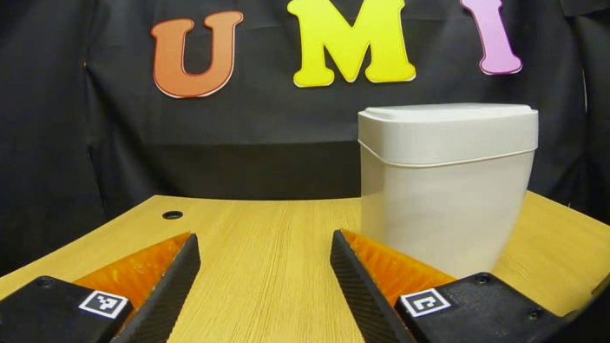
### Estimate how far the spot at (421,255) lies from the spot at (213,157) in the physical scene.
about 24.1 inches

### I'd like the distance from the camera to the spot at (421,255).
about 11.3 inches

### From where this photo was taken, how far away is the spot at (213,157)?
about 29.0 inches

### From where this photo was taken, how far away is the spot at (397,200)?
about 10.2 inches

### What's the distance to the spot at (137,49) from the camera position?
about 25.4 inches

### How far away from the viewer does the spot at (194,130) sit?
about 28.0 inches

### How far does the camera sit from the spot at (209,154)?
about 28.8 inches

